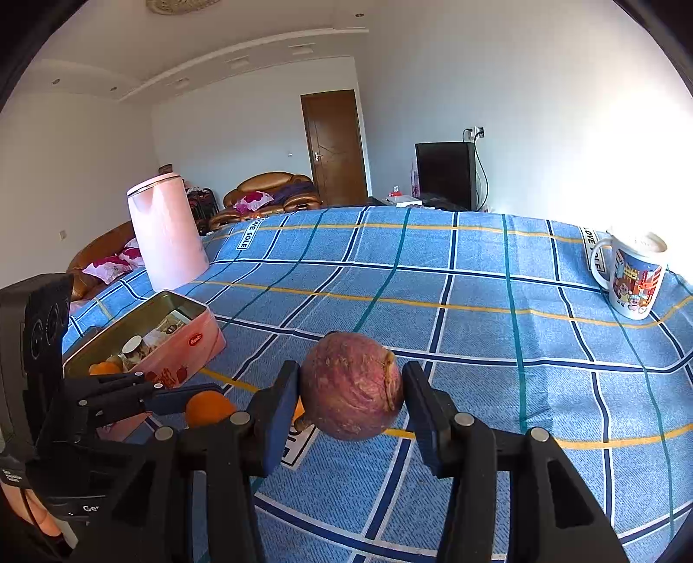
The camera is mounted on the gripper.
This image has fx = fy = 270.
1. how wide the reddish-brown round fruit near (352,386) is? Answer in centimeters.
Roughly 4.3 cm.
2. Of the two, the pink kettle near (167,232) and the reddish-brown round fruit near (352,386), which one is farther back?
The pink kettle.
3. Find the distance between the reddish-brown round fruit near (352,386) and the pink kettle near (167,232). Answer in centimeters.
Roughly 47.3 cm.
